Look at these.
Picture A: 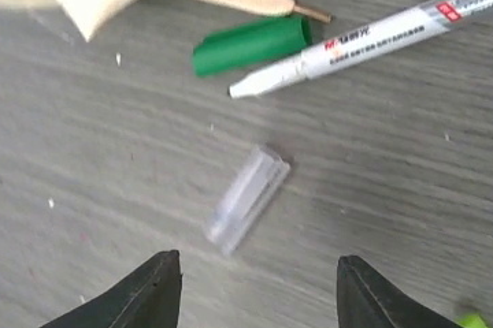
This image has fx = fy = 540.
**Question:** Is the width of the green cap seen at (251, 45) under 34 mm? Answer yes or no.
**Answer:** yes

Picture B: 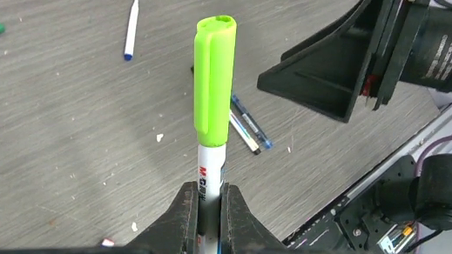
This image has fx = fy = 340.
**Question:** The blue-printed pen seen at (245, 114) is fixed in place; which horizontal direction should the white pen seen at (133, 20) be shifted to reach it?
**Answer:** right

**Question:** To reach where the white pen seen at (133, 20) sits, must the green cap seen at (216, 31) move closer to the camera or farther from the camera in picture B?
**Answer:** farther

